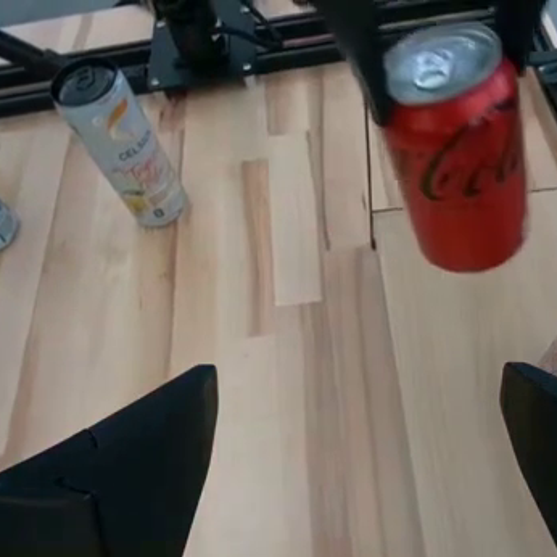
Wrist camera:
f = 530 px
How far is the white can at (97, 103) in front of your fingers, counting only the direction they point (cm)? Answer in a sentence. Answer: In the gripper's forward direction, the gap from the tips to the white can at (97, 103) measures 32.0 cm.
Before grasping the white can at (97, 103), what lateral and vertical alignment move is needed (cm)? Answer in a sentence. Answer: To aim the arm at the white can at (97, 103), jog it 17.6 cm left and 5.0 cm up.
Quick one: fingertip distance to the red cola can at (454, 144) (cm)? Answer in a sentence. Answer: Right now, the red cola can at (454, 144) is 16.0 cm from the gripper tips.
